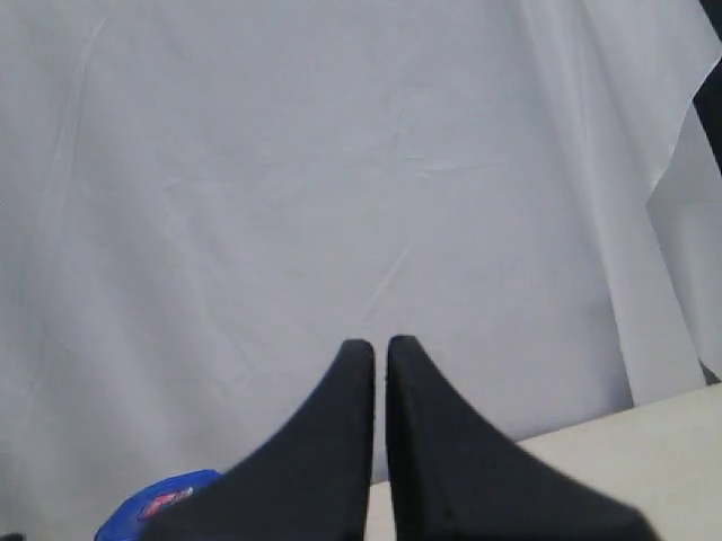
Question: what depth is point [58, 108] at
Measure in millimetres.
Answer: The depth is 731 millimetres.

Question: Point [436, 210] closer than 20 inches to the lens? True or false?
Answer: False

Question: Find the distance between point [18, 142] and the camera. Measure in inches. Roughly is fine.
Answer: Depth: 29 inches.

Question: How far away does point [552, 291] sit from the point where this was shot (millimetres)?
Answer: Approximately 723 millimetres.

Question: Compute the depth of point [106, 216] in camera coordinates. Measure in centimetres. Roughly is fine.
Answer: 73 centimetres or so.

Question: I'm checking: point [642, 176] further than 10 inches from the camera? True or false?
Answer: True

